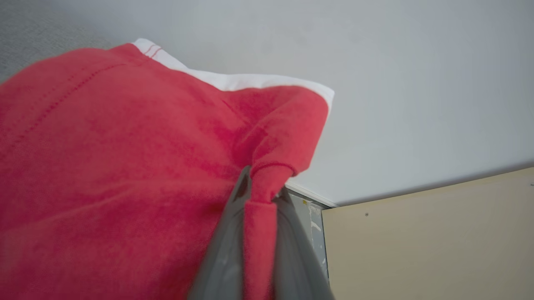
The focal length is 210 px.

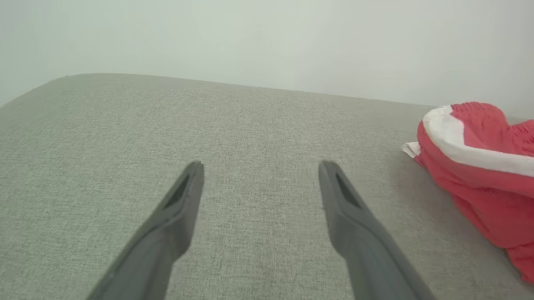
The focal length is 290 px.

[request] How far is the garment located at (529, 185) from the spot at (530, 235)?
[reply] 1.6 in
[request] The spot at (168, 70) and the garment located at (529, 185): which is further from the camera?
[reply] the spot at (168, 70)
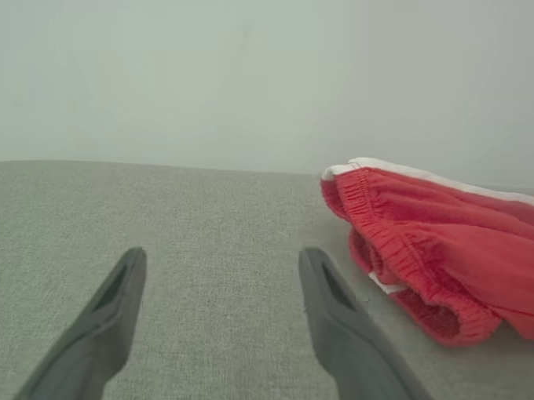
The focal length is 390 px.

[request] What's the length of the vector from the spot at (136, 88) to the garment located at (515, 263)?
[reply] 19.4 in
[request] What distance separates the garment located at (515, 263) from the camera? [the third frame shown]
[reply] 8.6 in
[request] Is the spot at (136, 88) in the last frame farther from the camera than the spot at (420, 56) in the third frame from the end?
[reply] yes
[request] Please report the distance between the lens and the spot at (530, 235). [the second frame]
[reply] 7.6 in
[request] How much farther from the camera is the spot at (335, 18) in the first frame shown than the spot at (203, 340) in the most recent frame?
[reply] 3.3 in
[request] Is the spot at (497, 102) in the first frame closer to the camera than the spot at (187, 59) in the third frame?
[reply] yes
